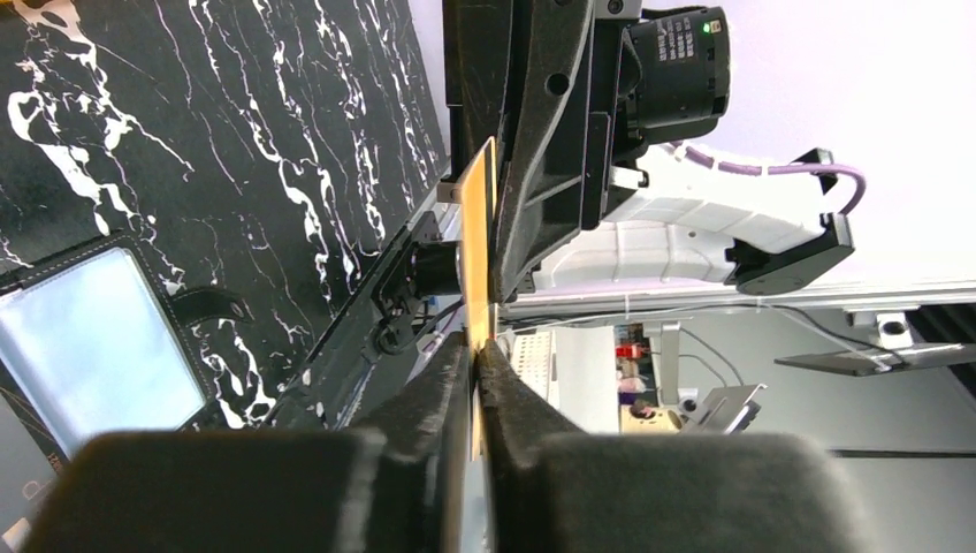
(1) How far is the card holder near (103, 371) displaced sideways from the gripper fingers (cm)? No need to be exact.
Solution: left 16 cm
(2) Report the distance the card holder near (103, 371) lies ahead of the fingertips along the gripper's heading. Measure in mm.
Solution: 27 mm
